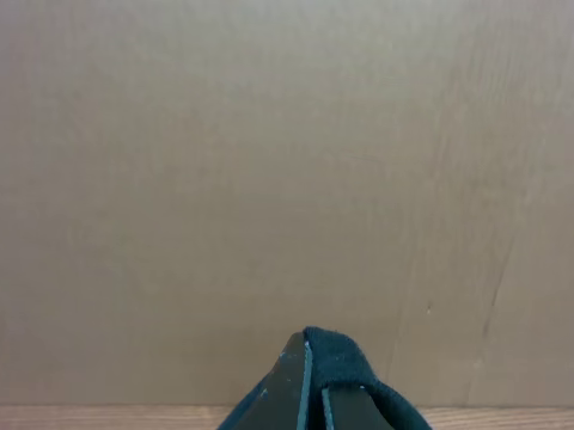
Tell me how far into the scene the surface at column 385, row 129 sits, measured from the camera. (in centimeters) 45.5 cm
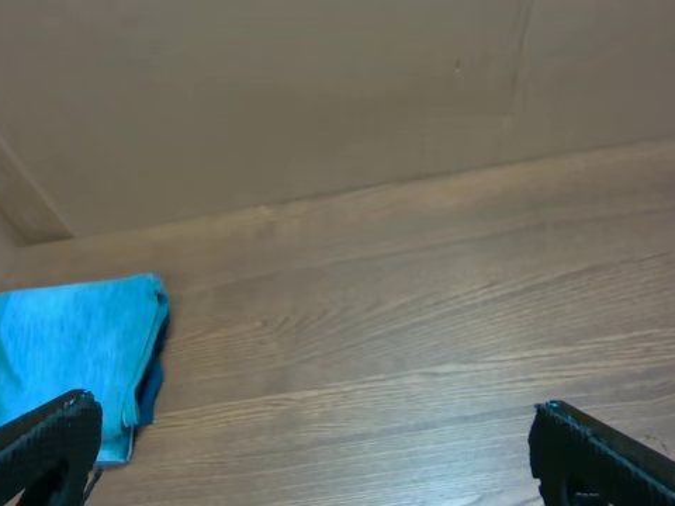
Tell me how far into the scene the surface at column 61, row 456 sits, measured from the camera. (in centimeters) 8.0 cm
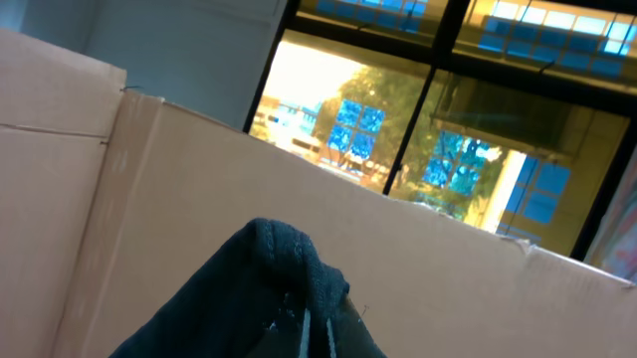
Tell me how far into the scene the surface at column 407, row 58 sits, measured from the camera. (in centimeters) 210.4 cm
